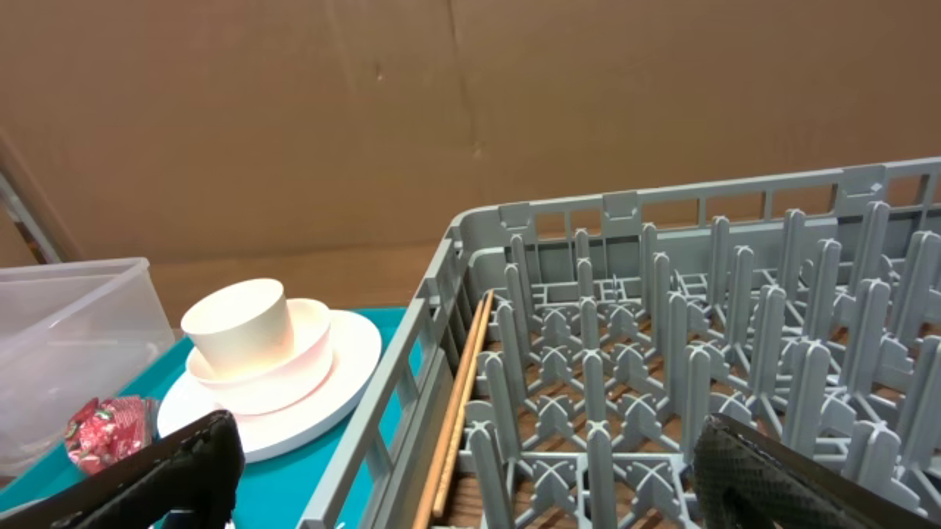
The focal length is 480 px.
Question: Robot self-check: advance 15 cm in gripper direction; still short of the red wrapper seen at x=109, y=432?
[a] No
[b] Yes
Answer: [b]

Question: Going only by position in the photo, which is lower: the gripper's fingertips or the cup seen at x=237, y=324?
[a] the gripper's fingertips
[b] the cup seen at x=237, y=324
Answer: [a]

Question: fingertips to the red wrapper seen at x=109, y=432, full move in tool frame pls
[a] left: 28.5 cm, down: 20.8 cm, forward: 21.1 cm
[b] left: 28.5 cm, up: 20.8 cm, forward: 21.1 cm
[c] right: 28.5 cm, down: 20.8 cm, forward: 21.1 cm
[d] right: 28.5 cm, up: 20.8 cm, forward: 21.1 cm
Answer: [a]

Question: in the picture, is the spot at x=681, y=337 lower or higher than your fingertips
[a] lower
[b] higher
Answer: [b]

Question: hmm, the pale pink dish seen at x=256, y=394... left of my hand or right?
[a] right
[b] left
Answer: [b]

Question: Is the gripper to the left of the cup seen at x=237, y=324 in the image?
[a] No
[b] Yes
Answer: [a]

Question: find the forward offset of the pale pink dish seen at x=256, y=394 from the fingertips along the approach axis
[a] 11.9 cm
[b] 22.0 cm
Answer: [b]

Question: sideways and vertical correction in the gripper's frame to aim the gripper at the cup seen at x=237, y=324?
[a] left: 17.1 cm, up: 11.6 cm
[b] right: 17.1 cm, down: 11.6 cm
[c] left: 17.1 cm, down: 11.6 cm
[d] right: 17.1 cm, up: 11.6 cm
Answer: [c]

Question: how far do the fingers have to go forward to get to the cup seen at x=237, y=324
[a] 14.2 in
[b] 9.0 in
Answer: [b]

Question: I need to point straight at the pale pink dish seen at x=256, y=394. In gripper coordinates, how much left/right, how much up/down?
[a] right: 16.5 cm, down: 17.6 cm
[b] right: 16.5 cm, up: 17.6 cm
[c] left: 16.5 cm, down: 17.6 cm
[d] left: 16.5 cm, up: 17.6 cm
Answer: [c]

